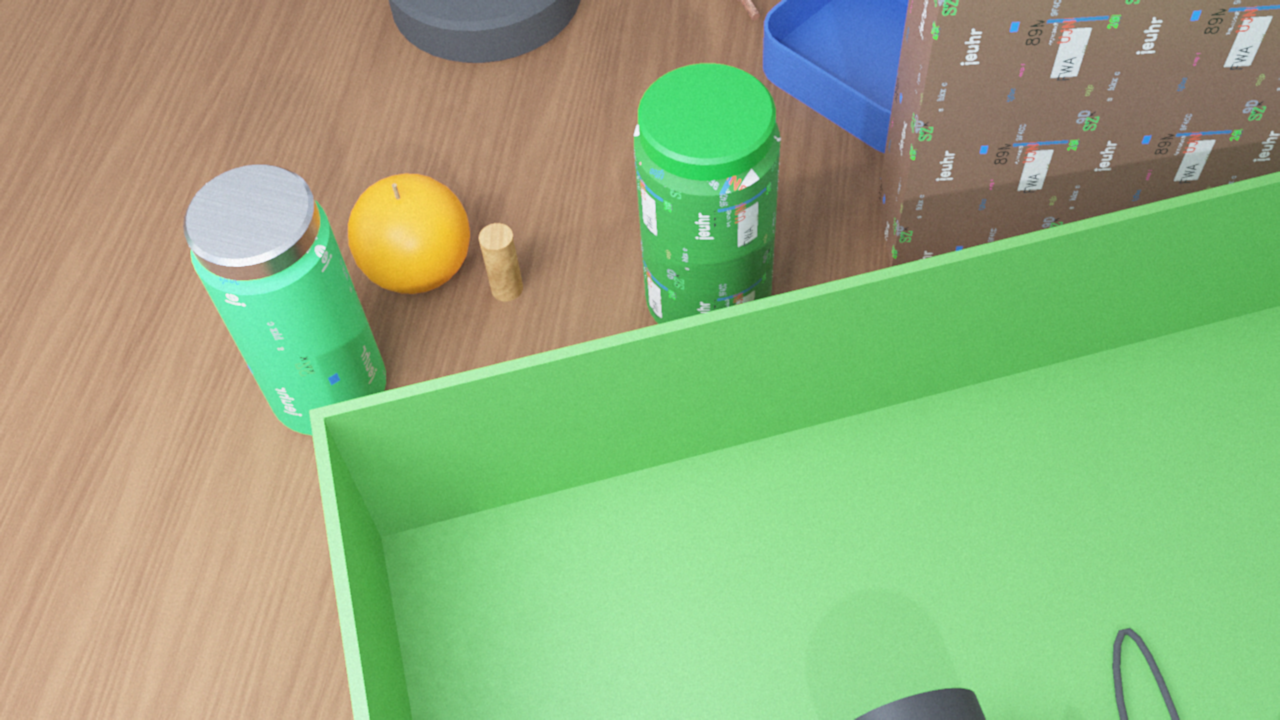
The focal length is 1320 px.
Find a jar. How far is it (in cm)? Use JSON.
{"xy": [706, 190], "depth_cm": 60.8}
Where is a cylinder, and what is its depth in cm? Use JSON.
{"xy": [501, 262], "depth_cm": 71.1}
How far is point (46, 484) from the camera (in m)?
0.69
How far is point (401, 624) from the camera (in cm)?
63.4
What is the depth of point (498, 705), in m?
0.61
